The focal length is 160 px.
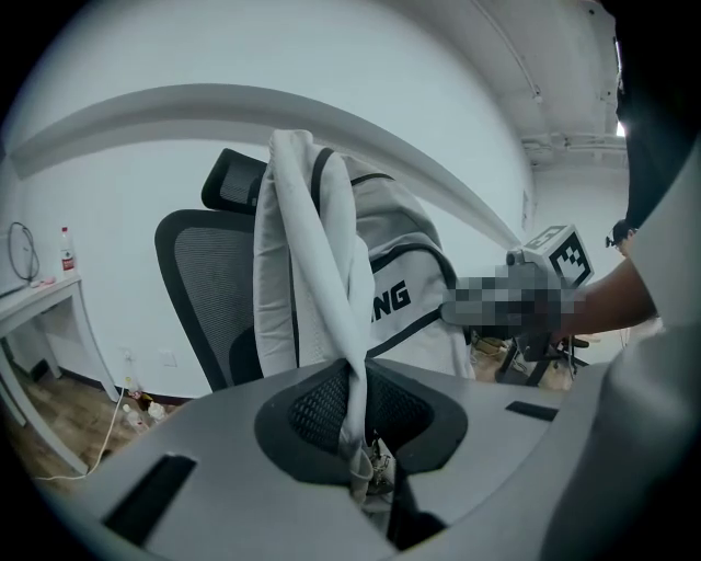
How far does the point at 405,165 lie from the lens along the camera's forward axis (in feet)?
2.399

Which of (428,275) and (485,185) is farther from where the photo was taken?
(485,185)

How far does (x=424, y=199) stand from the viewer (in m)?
0.848

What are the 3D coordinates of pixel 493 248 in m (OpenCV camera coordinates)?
(1.501, -0.338, 1.422)

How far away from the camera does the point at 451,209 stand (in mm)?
972

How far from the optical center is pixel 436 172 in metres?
0.740

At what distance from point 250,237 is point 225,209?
0.296ft

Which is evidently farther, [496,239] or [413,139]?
[496,239]

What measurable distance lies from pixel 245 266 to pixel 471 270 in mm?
1576

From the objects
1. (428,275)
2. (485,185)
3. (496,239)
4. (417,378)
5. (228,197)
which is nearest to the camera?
(417,378)

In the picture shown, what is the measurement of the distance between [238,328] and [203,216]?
25.9 cm

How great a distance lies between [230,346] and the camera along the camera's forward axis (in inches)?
12.10

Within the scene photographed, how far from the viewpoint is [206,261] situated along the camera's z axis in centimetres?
28.3

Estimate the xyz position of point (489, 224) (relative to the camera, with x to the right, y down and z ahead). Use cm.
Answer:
(129.3, -52.8, 125.1)

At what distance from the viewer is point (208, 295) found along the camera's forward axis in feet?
0.933

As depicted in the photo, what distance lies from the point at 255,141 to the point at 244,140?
0.139 feet

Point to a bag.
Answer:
[330,286]

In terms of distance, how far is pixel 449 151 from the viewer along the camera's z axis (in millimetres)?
654
